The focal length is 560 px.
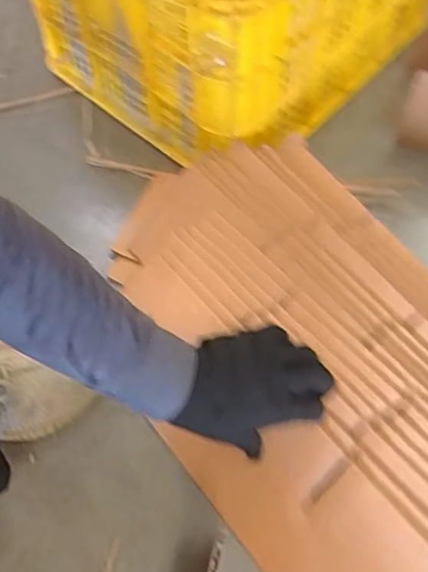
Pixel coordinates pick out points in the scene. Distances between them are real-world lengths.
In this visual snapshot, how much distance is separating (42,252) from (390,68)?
63.6cm

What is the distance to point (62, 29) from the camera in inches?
27.93

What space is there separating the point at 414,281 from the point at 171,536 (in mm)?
332

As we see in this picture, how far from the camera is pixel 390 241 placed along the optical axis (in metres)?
0.60

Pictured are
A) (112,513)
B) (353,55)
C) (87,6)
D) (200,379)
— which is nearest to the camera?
(200,379)

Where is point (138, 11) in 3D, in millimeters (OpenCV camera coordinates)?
(-81, -293, 562)

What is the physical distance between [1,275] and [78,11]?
0.44m

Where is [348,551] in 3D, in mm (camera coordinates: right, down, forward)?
(108, 211, 511)

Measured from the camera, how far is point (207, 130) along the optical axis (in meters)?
0.63

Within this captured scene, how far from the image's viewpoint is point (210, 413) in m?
0.47

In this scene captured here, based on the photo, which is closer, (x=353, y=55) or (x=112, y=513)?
(x=112, y=513)

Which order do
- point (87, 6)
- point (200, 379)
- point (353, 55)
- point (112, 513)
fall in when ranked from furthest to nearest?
point (353, 55) > point (87, 6) > point (112, 513) > point (200, 379)

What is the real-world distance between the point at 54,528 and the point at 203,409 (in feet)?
0.68

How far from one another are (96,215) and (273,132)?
25.3 cm

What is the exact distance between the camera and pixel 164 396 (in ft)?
1.46

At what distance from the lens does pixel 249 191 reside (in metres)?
0.61

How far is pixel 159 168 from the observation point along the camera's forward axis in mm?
730

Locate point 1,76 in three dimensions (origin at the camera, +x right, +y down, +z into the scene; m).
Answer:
(-0.332, -0.324, 0.822)

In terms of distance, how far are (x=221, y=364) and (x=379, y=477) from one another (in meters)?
0.16

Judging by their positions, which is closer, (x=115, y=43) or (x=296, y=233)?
(x=296, y=233)

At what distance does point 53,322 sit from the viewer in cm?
39.8

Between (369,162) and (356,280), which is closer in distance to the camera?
(356,280)

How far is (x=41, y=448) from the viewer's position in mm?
585
